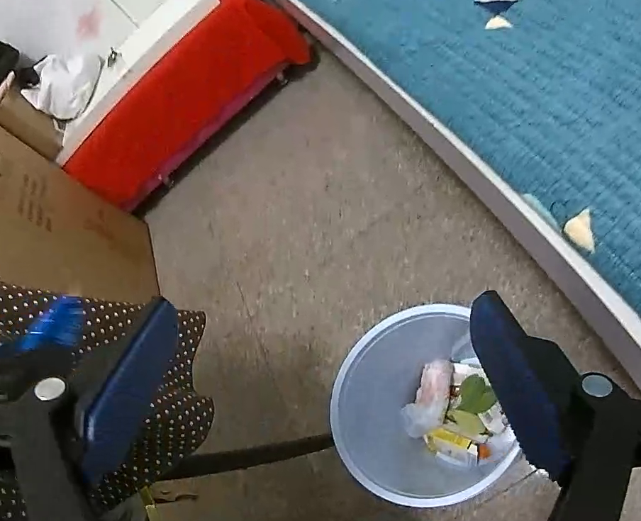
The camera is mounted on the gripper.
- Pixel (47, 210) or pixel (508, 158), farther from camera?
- Pixel (47, 210)
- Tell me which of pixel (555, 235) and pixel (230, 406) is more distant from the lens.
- Pixel (230, 406)
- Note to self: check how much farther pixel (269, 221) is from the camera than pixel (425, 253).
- 25.3 centimeters
